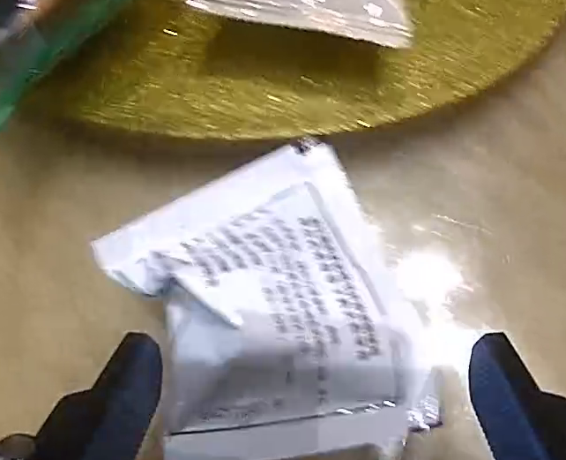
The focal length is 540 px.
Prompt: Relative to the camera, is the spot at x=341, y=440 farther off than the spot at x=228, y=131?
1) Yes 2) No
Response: 2

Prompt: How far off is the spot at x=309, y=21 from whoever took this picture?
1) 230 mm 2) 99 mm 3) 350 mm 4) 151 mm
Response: 4

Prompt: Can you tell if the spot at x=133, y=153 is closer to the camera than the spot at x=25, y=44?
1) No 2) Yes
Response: 1

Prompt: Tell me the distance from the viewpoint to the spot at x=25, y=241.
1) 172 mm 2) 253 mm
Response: 1

